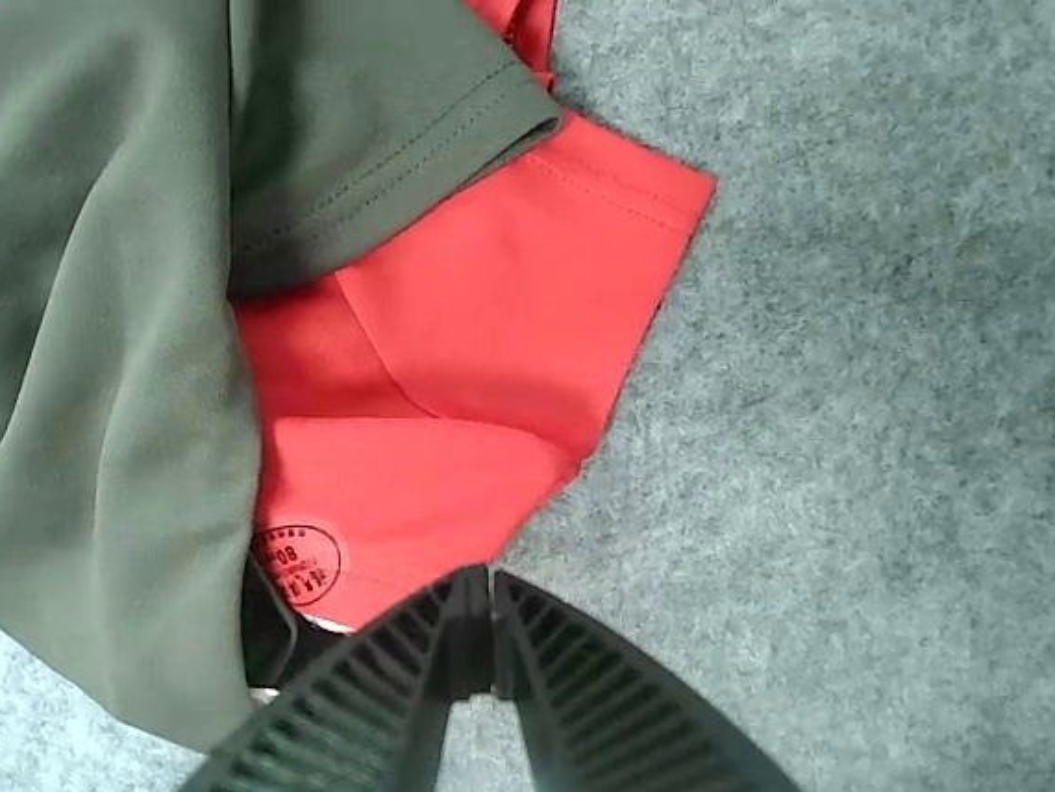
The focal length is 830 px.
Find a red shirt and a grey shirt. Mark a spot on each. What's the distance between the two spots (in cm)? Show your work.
Red shirt: pixel (489, 354), depth ≈ 23.8 cm
Grey shirt: pixel (119, 278), depth ≈ 20.1 cm
Difference across the image ≈ 8.8 cm
Depth difference = 23.8 − 20.1 = 3.7 cm
Straight-line distance = √(difference across the image² + depth difference²) = √(8.8² + 3.7²) = 9.5 cm
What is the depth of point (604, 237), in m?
0.236
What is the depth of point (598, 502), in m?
0.253
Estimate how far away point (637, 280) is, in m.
0.238
